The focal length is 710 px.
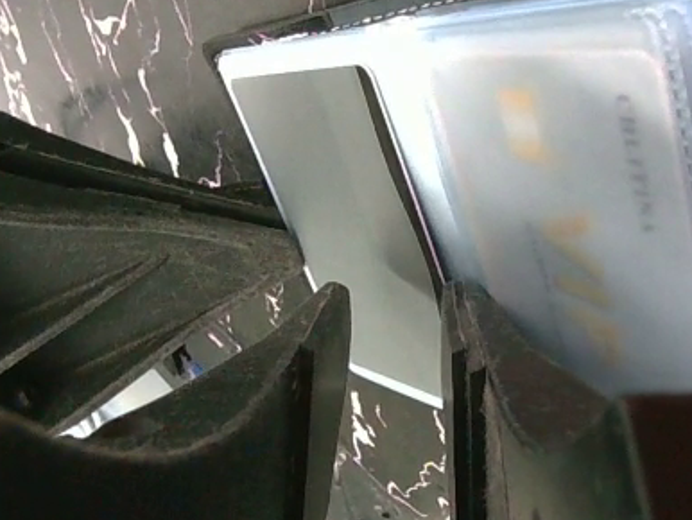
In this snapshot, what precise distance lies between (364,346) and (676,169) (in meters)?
0.120

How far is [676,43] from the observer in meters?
0.073

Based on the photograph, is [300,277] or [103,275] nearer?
[103,275]

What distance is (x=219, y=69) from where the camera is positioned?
0.193 metres

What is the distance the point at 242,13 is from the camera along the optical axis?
17.0 centimetres

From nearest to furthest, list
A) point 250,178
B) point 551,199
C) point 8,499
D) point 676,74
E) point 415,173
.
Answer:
point 8,499
point 676,74
point 551,199
point 415,173
point 250,178

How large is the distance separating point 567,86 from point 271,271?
11.5 centimetres

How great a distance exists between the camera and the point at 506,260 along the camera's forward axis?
12.0 cm

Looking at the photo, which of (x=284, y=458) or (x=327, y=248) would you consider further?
(x=327, y=248)

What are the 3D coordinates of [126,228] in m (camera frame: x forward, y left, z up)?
(0.166, 0.049, 0.007)

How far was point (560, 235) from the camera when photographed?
4.12 inches

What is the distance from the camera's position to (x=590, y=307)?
10.7 cm

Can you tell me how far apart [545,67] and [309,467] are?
63 millimetres

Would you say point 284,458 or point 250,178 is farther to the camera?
point 250,178

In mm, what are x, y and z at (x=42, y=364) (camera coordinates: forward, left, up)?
(181, 73, -25)

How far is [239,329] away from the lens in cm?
29.6

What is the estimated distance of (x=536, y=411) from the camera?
0.079m

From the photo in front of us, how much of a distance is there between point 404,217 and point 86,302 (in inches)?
3.11

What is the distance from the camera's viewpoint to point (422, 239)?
142 millimetres

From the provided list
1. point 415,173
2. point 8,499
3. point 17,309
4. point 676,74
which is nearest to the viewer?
point 8,499

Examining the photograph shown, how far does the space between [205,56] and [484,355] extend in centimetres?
13.2

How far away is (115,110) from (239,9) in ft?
0.402

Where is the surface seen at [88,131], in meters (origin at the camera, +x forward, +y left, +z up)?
(0.320, 0.111, 0.056)
